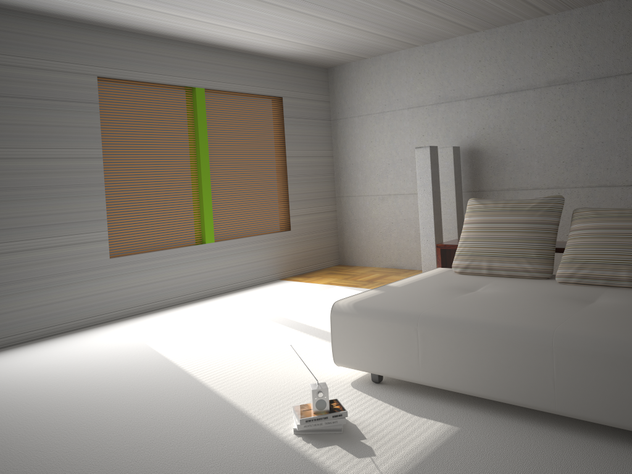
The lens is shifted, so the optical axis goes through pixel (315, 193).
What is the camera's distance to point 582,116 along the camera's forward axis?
6.27 meters

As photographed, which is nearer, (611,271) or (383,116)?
(611,271)

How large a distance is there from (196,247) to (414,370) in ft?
13.0

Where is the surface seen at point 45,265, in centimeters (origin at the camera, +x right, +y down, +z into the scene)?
(-262, 70, 529)

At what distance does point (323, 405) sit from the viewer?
2934mm

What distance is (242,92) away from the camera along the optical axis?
23.9ft

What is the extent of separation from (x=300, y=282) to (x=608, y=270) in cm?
437

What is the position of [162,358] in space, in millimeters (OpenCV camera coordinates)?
(-1230, 1327, 4375)

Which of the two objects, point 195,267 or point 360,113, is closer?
point 195,267

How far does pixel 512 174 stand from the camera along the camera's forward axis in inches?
269

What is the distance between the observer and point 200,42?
670 centimetres

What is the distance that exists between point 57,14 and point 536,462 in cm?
546

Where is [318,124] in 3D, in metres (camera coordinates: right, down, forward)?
(0.03, -1.07, 8.45)

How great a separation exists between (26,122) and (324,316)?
3.44m

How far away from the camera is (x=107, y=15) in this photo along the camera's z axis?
18.0 feet

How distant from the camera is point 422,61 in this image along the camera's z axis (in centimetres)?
757

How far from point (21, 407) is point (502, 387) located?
2990 mm

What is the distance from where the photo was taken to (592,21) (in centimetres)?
615

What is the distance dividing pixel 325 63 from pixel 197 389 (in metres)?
5.79

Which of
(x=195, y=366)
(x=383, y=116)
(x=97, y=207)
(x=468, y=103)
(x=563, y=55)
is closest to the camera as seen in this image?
(x=195, y=366)

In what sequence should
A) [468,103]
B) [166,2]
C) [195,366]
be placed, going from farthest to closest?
1. [468,103]
2. [166,2]
3. [195,366]

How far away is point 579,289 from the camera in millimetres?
3617

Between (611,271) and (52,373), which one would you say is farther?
(52,373)
